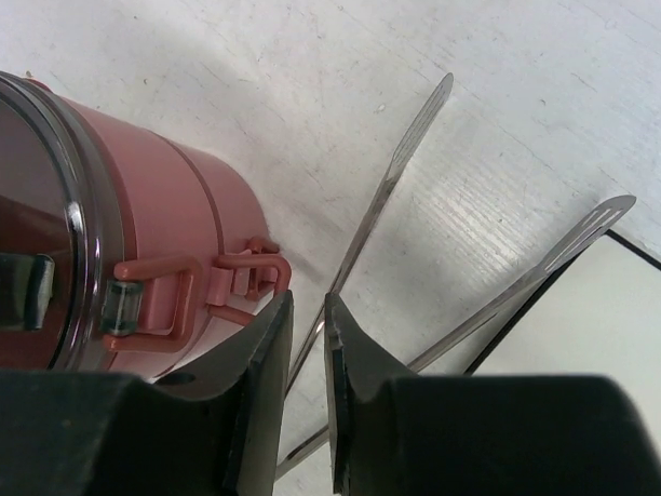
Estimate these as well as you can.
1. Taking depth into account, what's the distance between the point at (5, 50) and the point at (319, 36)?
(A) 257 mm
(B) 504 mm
A
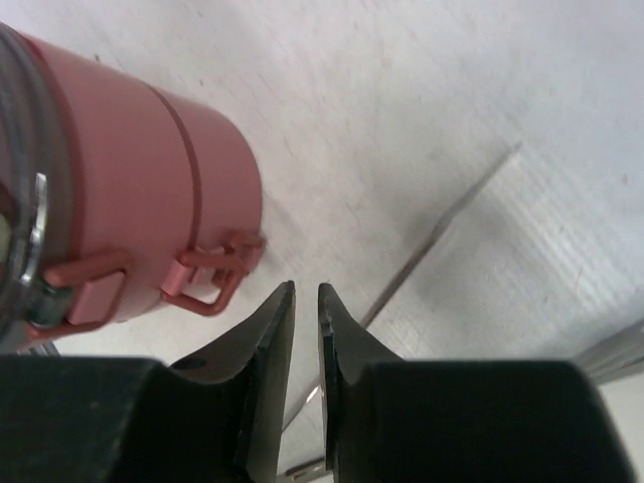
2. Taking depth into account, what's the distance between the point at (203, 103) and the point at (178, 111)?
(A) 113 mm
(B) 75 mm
B
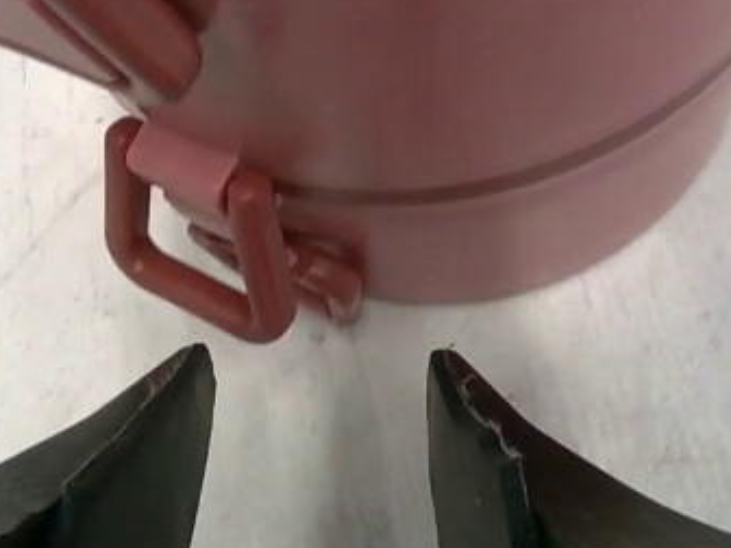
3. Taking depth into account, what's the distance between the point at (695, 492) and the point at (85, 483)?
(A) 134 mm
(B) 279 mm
A
